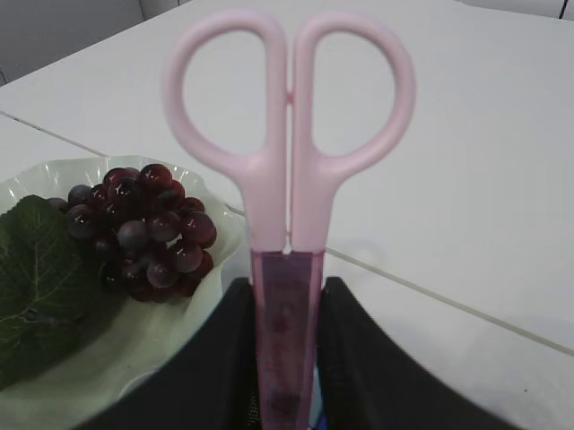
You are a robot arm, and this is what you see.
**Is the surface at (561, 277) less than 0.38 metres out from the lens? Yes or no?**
yes

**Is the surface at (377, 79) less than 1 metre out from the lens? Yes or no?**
yes

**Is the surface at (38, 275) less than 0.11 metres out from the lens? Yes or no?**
no

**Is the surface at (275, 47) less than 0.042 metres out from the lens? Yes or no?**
no

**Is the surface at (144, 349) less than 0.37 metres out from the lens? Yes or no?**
yes

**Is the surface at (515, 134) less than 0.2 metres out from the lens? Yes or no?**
no

